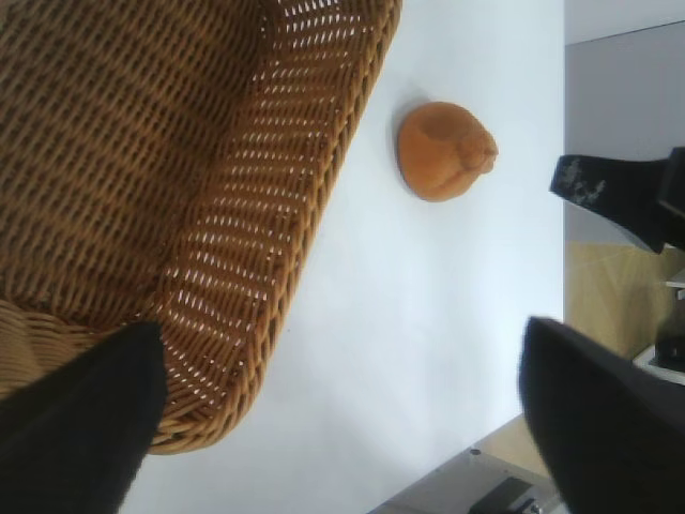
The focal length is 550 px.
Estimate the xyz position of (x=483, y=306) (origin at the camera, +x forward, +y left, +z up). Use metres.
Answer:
(0.644, -0.156, -0.075)

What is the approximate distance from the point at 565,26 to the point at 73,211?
2.470ft

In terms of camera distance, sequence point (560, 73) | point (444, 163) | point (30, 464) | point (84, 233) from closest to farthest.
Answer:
point (30, 464) < point (84, 233) < point (444, 163) < point (560, 73)

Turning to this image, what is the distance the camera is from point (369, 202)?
0.490 meters

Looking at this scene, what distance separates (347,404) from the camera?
48.4cm

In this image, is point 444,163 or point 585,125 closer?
point 444,163

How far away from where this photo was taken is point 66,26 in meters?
0.278

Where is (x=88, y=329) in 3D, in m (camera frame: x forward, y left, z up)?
(0.293, 0.137, -0.046)

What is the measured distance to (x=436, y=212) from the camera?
56.4 cm

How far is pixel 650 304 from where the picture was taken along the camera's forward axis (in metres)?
3.878

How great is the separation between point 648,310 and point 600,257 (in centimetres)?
98.4

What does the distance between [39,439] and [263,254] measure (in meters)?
0.222

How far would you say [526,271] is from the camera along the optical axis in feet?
2.347

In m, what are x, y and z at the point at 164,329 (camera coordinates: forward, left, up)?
(0.308, 0.103, -0.048)

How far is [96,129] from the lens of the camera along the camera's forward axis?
0.293 m

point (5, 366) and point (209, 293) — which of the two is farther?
point (209, 293)

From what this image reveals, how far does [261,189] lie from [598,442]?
9.92 inches

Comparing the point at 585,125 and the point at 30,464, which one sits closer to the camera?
the point at 30,464

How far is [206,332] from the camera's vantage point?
0.965 ft

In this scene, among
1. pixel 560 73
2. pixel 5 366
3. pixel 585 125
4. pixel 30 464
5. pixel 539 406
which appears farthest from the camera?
pixel 585 125

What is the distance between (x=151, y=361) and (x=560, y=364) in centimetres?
8.1

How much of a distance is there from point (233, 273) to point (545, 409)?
0.711 ft

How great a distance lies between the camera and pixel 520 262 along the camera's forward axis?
2.309ft
